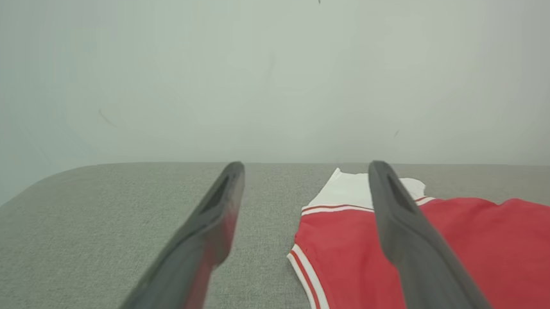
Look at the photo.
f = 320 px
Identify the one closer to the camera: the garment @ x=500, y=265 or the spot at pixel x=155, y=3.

The garment @ x=500, y=265.

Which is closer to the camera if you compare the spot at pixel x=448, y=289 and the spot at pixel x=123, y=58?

The spot at pixel x=448, y=289.

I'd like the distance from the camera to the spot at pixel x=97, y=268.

292 millimetres.

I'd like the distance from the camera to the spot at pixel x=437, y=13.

548 millimetres.

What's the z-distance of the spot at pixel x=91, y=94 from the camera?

610 millimetres.

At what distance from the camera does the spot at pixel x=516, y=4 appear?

540 millimetres.

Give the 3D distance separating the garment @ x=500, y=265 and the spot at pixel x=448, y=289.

284 millimetres.

